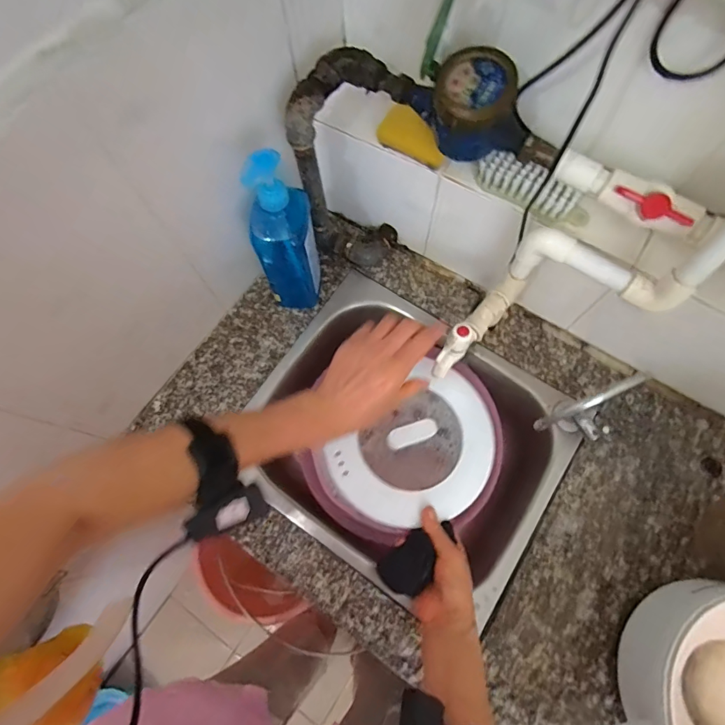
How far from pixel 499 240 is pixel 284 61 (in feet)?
1.143

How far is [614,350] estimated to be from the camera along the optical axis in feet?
2.151

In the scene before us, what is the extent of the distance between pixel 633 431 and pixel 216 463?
565 mm

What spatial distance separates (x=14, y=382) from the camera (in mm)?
437

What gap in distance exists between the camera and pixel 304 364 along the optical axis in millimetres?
662

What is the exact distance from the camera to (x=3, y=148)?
310mm

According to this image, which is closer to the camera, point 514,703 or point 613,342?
point 514,703

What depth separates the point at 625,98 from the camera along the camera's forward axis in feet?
1.471

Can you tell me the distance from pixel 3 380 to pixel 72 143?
241mm

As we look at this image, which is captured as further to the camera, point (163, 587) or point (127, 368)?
point (163, 587)

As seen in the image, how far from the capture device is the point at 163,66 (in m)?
0.397

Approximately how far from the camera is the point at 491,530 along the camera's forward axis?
666mm

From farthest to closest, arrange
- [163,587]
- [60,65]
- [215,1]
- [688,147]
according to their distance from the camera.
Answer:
1. [163,587]
2. [688,147]
3. [215,1]
4. [60,65]

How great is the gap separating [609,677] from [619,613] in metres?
0.070

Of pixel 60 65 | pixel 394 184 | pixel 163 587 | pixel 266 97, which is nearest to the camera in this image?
pixel 60 65

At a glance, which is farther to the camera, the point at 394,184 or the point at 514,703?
the point at 394,184

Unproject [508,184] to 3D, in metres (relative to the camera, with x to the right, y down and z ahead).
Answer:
(0.174, -0.213, 0.516)

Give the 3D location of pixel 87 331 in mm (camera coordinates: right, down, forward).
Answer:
(-310, -36, 482)

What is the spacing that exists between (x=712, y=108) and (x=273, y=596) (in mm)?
1135

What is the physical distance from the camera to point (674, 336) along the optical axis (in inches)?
22.37

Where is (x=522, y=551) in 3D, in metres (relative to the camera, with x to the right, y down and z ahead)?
(0.209, 0.247, 0.576)

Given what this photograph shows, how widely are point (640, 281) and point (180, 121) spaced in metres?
0.508

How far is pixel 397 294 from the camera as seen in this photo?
0.702m
